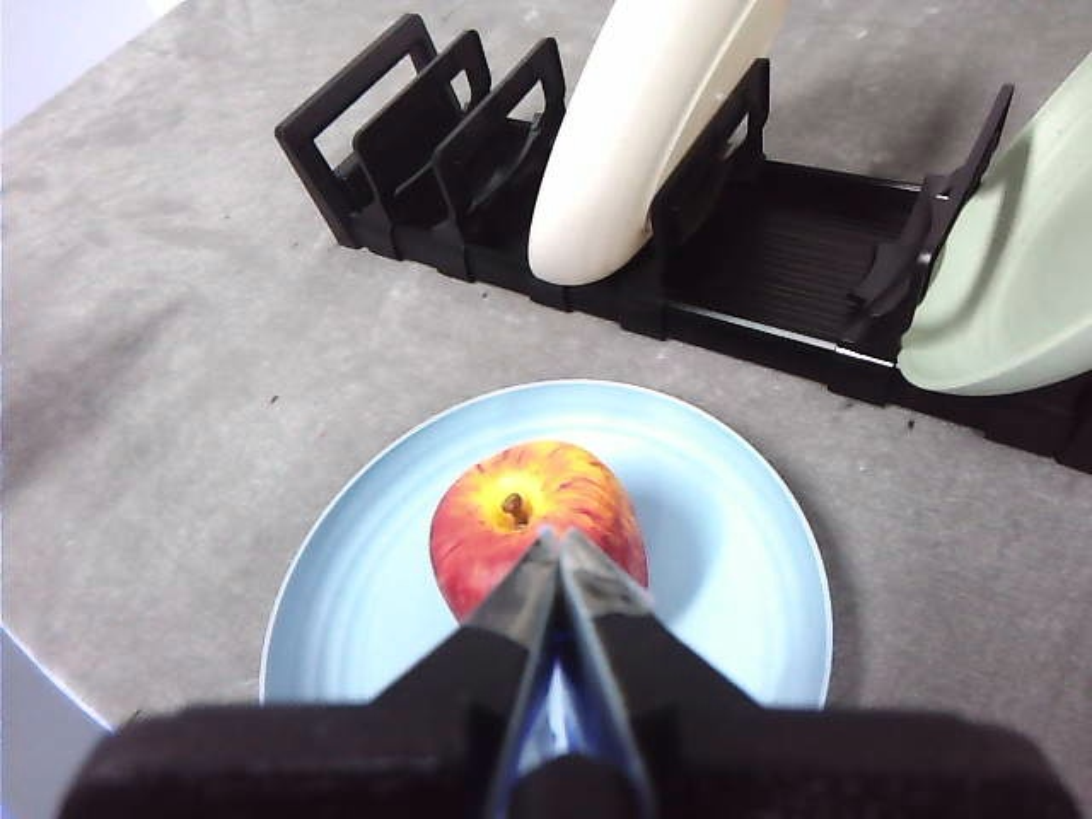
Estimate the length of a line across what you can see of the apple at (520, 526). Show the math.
True span ≈ 6.7 cm
Edge pixels: (430, 543), (633, 505)
Apparent span = √((633 − 430)² + (543 − 505)²) = 207 px
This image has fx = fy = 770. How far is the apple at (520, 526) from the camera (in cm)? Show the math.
Distance from the camera = focal length × true span / apparent span = 770 × 6.7 / 207 = 24.9 cm
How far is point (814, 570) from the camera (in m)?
0.26
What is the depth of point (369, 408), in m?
0.38
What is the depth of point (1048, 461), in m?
0.28
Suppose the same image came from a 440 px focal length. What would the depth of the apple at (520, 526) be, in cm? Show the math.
Distance from the camera = focal length × true span / apparent span = 440 × 6.7 / 207 = 14.2 cm
